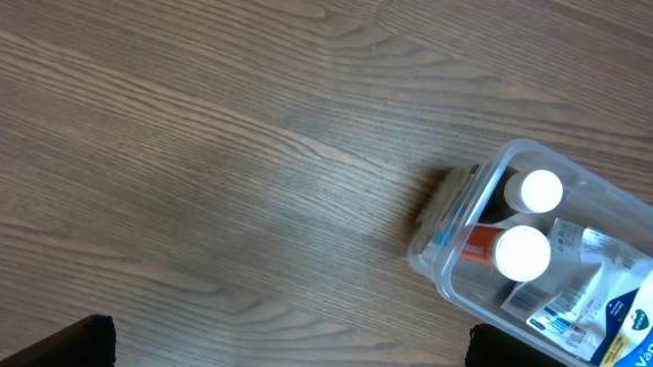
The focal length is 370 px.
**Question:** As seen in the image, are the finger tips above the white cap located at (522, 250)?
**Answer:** nope

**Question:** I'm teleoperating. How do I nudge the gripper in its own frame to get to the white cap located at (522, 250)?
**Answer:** 14.1 centimetres to the right, 5.0 centimetres down and 11.8 centimetres forward

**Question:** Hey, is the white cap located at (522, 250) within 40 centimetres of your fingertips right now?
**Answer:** yep

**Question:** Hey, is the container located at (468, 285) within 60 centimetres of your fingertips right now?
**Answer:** yep

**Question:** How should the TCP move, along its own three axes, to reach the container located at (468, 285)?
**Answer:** 17.8 centimetres to the right, 16.0 centimetres down and 22.4 centimetres forward

